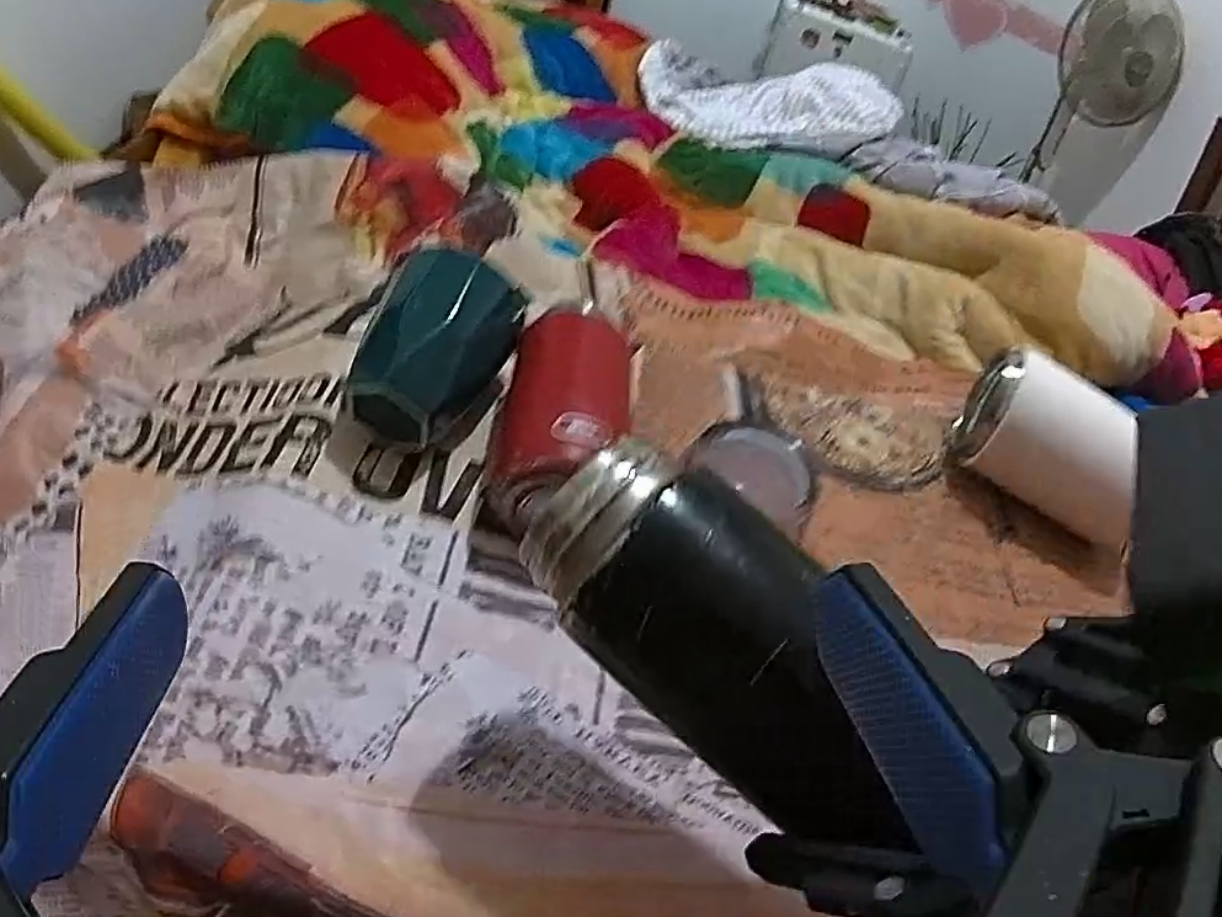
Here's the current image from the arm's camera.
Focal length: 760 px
Which would a tape measure from the camera show a bigger reading for, the fan or the white tumbler? The fan
If a bug swapped left and right in a detector, which object would it wrongly call the left one, the white tumbler or the green cup? The white tumbler
Which object has less sideways clearance from the picture's left border, the white tumbler or the red flask? The red flask
Turning the photo upside down by spinning it 180 degrees, on which side would the fan appear, right or left? Left
If the photo is flipped horizontally, on which side of the fan would the green cup appear: right or left? Right
